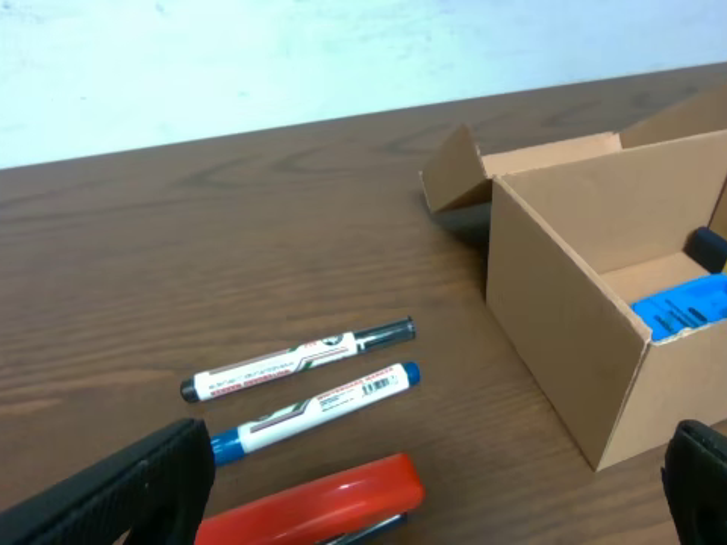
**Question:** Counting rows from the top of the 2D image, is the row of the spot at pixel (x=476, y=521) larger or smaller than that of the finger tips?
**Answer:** larger

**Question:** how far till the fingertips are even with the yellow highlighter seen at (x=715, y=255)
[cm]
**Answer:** 25.2 cm

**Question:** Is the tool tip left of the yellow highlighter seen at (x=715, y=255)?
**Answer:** yes

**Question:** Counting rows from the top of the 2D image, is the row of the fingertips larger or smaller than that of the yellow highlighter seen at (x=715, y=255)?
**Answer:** larger

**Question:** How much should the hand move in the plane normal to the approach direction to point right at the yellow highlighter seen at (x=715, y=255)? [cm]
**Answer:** right by 20.2 cm / down by 7.1 cm

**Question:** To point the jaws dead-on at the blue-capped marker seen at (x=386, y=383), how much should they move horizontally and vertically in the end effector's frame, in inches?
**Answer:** left by 1.0 in / down by 4.1 in

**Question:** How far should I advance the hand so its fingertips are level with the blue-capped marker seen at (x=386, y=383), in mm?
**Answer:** 151 mm

